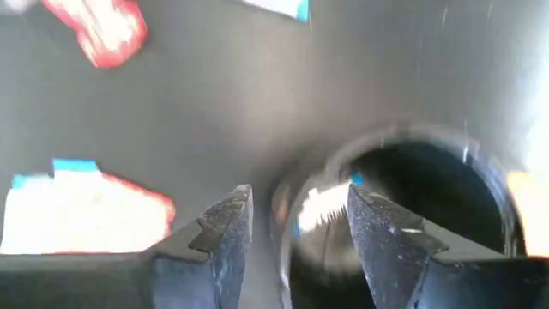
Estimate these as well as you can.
Question: my fingertips and the red sweet at (107, 24): how far apart, in centimetres? Number only.
Answer: 23.9

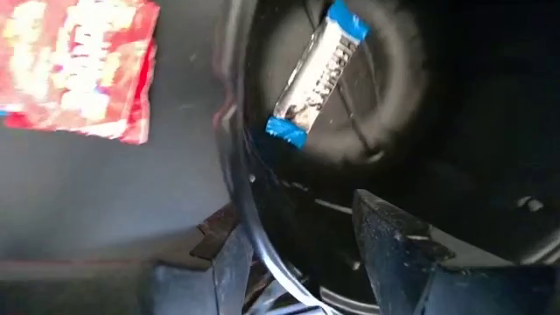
Question: my fingertips and the red candy packet at (80, 95): how far apart, in centimetres? Number only.
Answer: 14.0

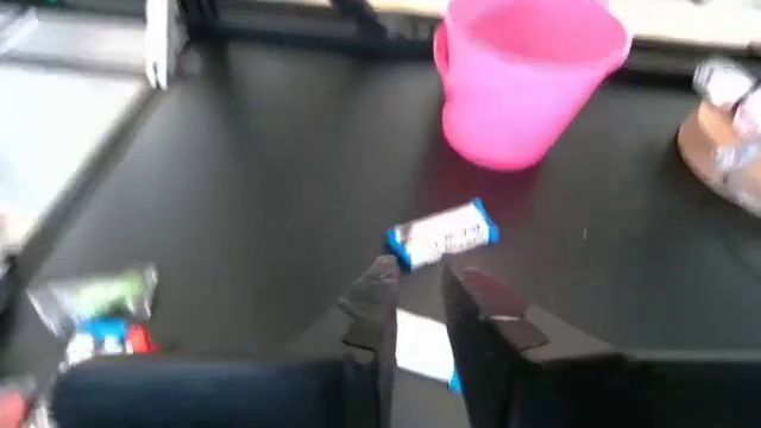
Question: my fingertips and the blue-and-white candy bar: how far apart, in centimetres? Number only.
Answer: 21.3

